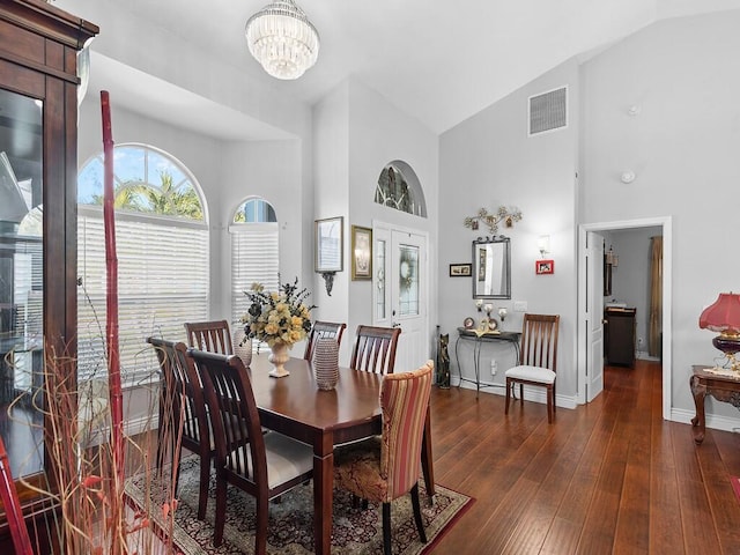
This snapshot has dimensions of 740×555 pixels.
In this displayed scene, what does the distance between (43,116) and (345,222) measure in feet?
10.1

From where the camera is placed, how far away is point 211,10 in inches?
116

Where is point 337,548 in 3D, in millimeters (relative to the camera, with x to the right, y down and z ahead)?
(-179, 1470, 2131)

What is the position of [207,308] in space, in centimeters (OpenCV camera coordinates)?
(-177, 33, 428)

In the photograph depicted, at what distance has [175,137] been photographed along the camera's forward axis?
3996mm

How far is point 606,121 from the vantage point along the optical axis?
455 cm

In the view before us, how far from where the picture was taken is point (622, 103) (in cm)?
445

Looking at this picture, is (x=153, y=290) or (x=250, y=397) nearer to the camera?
(x=250, y=397)

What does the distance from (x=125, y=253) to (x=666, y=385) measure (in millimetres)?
5609

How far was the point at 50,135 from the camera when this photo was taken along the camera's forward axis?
106cm

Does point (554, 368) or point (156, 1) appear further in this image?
point (554, 368)

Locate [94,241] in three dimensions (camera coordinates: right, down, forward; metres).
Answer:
(-2.36, -0.31, 3.37)

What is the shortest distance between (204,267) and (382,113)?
266cm

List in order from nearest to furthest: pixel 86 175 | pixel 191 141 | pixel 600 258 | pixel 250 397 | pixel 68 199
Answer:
pixel 68 199, pixel 250 397, pixel 86 175, pixel 191 141, pixel 600 258

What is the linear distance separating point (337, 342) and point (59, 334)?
154cm

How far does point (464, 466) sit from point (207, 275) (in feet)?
10.4

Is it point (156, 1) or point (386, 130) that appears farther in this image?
point (386, 130)

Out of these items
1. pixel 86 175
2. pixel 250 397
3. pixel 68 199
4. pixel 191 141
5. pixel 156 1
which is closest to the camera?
pixel 68 199

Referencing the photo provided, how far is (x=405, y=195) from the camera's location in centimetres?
523

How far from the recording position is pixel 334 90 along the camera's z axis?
4.16 m

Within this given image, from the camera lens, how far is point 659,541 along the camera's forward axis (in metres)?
2.21

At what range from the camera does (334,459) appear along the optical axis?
7.04 ft

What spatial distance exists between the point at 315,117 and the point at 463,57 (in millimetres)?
1672
